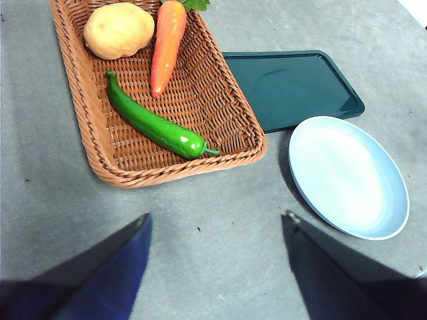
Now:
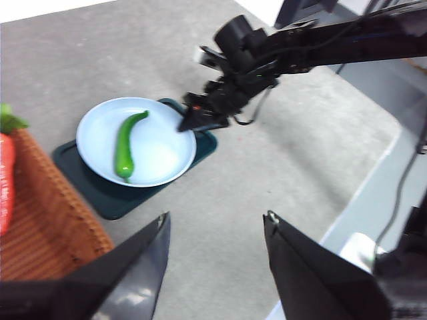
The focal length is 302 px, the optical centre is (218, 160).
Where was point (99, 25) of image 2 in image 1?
out of view
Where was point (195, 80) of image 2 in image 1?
[348, 48]
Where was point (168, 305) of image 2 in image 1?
hidden
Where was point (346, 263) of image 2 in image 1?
on the gripper
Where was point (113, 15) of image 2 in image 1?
out of view
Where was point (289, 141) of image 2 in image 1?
out of view
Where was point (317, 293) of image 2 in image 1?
on the gripper
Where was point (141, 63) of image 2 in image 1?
[301, 16]
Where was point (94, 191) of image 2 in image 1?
hidden
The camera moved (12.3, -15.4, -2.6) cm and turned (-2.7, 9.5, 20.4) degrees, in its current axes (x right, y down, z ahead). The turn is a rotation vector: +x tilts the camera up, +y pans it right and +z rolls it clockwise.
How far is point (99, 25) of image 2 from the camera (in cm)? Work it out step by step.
Match in image 1: out of view, so can't triangulate
Depth: about 74.2 cm
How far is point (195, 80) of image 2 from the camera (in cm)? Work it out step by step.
Match in image 1: (348, 48)
Lens distortion: small
Without the rotation = (348, 48) rotated by (2.7, -9.5, -20.4) degrees = (248, 8)
Shift in y = 8 - 80 = -72 px
Pixels from centre = 8 - 160 = -152 px
Depth = (focal length * move down - pixels from centre * move ahead) / shift = (302 * (-15.4) - (-152) * (-2.6)) / (-72) = (-4650.8 - 395.2) / (-72) = -5046 / (-72) = 70.1 cm
